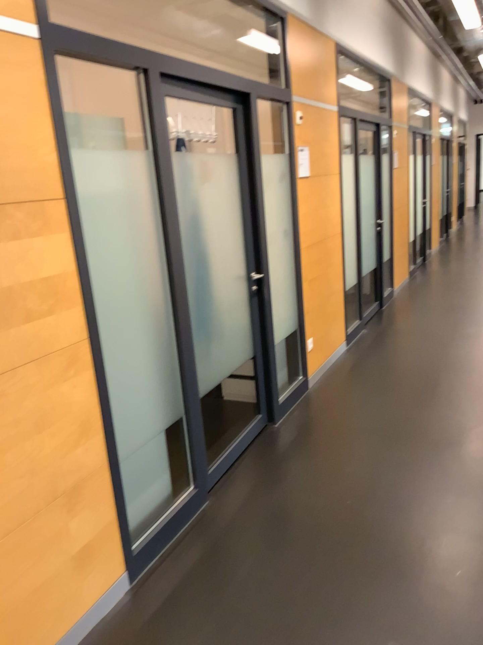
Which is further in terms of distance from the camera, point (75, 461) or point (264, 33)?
point (264, 33)

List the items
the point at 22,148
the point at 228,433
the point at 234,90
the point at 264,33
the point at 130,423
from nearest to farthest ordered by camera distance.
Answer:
the point at 22,148 → the point at 130,423 → the point at 234,90 → the point at 228,433 → the point at 264,33

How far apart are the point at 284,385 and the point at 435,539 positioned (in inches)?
65.2

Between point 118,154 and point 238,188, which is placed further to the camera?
point 238,188

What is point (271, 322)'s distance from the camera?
3535 mm

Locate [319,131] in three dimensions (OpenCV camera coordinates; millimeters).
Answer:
(637, -1484, 4309)

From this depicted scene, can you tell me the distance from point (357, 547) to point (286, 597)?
0.41 m

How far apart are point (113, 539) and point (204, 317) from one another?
1.18 m

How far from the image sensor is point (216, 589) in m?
2.15

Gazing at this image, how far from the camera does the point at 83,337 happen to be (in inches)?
77.0

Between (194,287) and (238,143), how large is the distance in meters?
0.96

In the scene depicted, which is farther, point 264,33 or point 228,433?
point 264,33

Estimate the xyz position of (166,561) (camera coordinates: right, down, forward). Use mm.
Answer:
(-325, 1074, 2334)

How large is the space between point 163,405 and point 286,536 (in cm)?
82

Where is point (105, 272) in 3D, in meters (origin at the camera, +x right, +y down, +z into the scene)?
(-0.55, -0.18, 2.18)

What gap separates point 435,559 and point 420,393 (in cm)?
178

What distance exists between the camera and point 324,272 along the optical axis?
14.2ft

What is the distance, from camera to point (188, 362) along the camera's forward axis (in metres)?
2.57

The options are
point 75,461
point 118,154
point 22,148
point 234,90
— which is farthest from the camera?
point 234,90

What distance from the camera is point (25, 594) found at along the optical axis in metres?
1.75

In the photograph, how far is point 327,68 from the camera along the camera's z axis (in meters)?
4.42

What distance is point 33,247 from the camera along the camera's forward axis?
1.73 m

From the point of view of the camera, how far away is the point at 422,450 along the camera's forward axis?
9.96 feet
